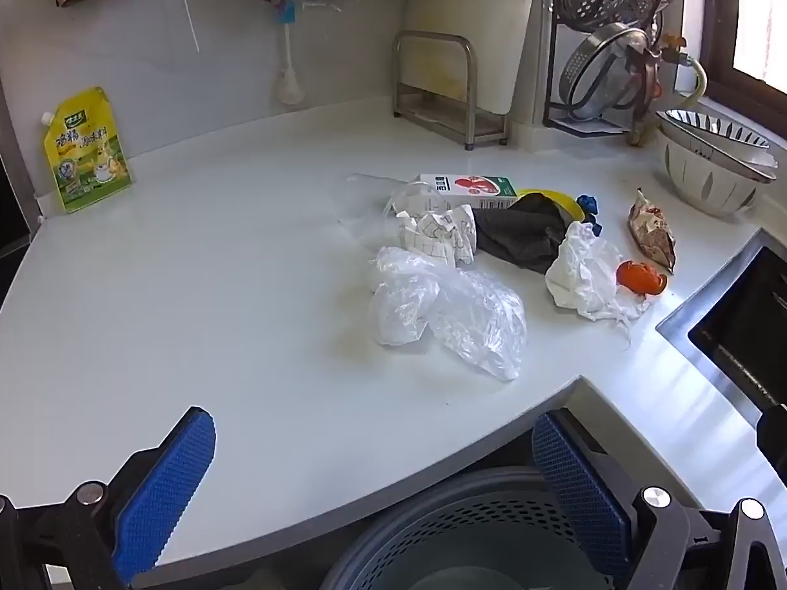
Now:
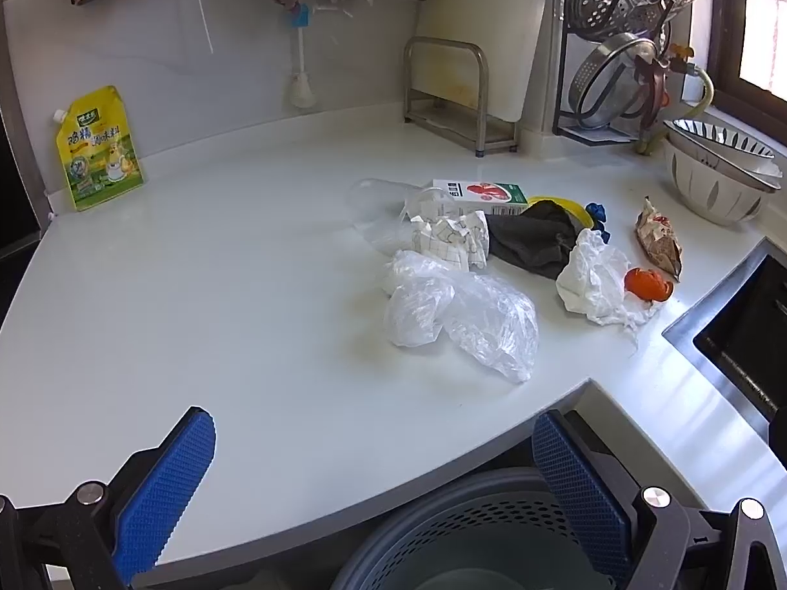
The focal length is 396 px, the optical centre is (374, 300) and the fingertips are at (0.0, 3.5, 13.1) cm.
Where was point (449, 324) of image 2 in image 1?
[434, 321]
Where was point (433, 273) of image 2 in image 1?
[417, 270]
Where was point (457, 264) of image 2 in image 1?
[443, 259]
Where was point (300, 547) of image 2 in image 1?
[297, 546]
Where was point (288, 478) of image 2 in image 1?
[274, 479]
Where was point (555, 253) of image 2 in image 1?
[545, 247]
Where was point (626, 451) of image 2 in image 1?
[619, 449]
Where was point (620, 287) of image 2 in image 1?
[612, 281]
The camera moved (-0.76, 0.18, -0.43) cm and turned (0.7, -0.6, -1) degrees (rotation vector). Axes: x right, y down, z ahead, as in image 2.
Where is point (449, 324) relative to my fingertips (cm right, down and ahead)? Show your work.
Same point in image 1: (434, 321)
Lens distortion: too large to triangulate
Depth ≈ 25.1 cm
Right of the camera = (x - centre x) · depth / focal length = (449 - 374) · 25.1 / 396 = 4.8 cm
Down from the camera = (y - centre y) · depth / focal length = (324 - 300) · 25.1 / 396 = 1.5 cm
From the fingertips = (right, down, depth) - fingertips = (4.8, 1.5, 25.1) - (0.0, 3.5, 13.1) = (4.8, -2.0, 12.0) cm
Would closing now pinch that exact spot? no
